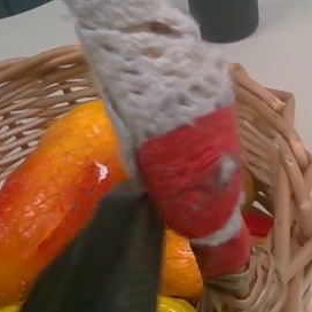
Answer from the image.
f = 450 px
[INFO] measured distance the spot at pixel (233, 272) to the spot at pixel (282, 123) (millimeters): 90
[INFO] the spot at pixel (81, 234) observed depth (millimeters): 79
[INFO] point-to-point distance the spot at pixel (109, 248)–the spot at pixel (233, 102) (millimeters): 31
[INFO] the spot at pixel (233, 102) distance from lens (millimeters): 76
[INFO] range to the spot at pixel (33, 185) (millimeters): 184
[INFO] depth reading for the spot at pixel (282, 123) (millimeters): 164
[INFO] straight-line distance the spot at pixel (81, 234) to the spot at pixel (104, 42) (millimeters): 32
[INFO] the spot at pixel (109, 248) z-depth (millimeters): 74
